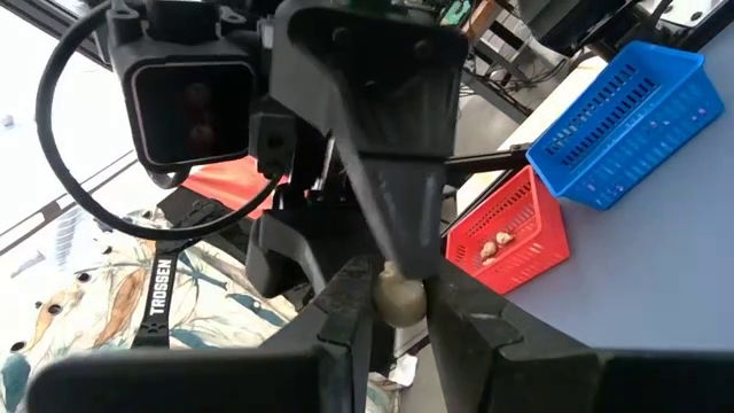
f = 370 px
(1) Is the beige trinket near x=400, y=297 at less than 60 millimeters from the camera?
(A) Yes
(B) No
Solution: (B) No
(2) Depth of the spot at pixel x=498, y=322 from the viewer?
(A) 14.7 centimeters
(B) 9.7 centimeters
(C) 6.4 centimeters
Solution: (C) 6.4 centimeters
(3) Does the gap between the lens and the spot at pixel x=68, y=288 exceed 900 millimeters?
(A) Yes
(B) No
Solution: (A) Yes
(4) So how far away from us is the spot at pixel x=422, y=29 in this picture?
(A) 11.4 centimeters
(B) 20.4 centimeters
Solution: (A) 11.4 centimeters
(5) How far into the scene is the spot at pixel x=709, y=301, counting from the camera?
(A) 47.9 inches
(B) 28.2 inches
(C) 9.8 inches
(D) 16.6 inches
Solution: (C) 9.8 inches
